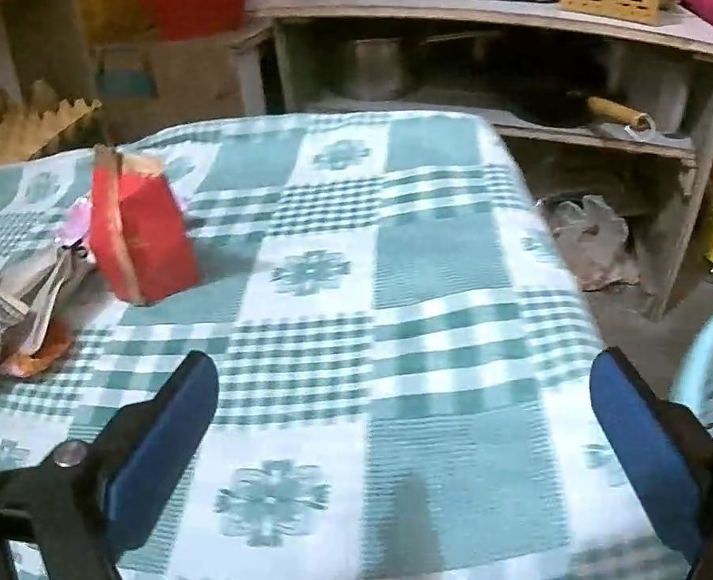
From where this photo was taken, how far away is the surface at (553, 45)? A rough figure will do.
The distance between the lens and the surface at (553, 45) is 82 cm.
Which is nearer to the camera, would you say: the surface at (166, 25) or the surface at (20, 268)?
Measured from the camera, the closer of the surface at (166, 25) and the surface at (20, 268) is the surface at (20, 268).
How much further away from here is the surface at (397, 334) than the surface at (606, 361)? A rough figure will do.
The surface at (397, 334) is more remote from the camera than the surface at (606, 361) by 16 cm.
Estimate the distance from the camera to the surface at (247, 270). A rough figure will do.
From the lens, the surface at (247, 270) is about 32 cm away.
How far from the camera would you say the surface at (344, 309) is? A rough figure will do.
Relative to the camera, the surface at (344, 309) sits at a depth of 28 cm.
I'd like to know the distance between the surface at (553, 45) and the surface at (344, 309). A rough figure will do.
The real-world distance between the surface at (553, 45) and the surface at (344, 309) is approximately 82 cm.
